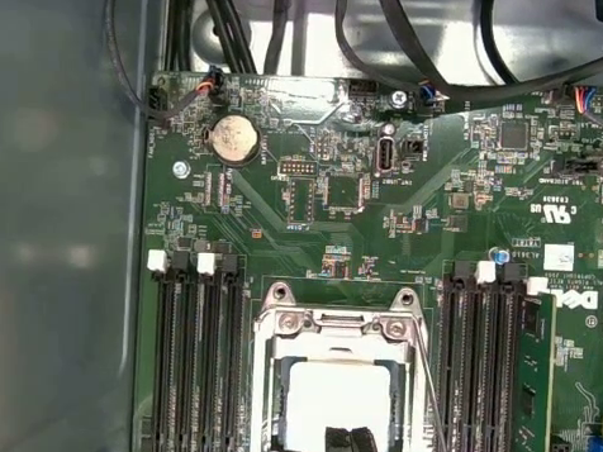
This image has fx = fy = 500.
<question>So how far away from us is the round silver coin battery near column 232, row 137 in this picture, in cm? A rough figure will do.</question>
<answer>22 centimeters</answer>
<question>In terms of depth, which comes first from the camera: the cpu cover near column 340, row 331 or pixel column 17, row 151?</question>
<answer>pixel column 17, row 151</answer>
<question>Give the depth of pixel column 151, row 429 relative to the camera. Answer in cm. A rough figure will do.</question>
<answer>22 centimeters</answer>
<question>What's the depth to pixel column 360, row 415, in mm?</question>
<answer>209 millimeters</answer>
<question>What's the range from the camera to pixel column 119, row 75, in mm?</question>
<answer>192 millimeters</answer>
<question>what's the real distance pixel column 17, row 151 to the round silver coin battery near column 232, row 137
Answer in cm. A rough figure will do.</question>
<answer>9 centimeters</answer>
